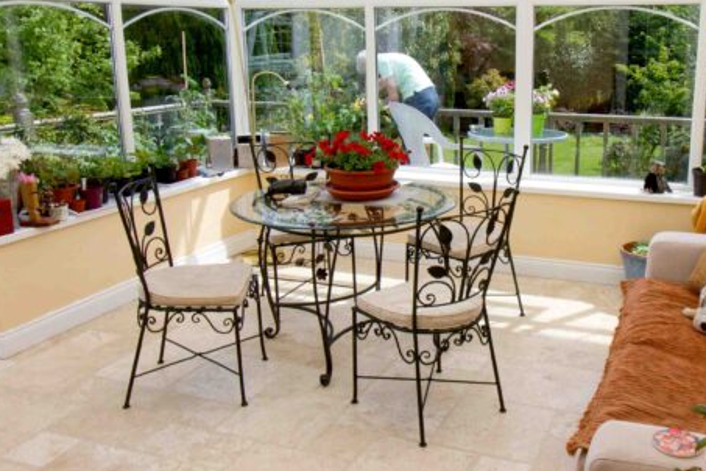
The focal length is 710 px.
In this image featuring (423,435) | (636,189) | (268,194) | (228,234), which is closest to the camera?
(423,435)

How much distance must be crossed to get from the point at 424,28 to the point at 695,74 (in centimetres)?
185

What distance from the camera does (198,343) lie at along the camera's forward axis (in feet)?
13.0

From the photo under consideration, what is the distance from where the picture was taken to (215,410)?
10.7ft

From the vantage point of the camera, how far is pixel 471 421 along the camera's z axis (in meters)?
3.02

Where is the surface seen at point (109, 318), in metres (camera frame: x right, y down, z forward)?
(-1.35, 0.46, 4.36)

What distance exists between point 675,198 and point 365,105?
2.30 metres

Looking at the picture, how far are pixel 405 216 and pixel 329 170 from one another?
51 centimetres

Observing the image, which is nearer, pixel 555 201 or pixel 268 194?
pixel 268 194

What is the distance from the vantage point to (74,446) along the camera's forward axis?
10.1 feet

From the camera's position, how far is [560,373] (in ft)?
11.0

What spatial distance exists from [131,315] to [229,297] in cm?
138

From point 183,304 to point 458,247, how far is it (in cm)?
155

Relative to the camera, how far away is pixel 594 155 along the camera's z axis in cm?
457

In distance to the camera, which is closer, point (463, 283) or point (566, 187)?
point (463, 283)

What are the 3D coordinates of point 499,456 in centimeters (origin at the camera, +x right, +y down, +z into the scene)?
(58, 84, 277)

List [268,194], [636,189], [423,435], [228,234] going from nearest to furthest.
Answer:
[423,435], [268,194], [636,189], [228,234]

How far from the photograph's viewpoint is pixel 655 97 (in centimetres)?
426

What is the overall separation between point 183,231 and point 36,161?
109cm

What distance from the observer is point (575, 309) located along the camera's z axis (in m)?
4.10

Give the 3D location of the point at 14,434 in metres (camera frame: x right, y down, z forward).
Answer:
(-1.34, 0.79, 3.19)

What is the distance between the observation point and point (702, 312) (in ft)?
8.94

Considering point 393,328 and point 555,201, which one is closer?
point 393,328
